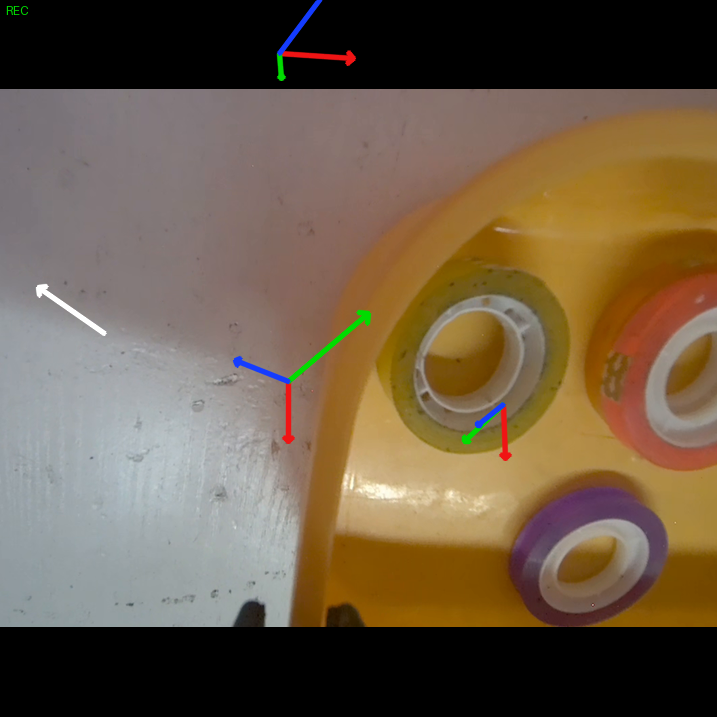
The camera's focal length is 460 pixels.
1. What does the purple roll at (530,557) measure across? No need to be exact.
~5 centimeters
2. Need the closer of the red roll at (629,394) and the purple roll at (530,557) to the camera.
the red roll
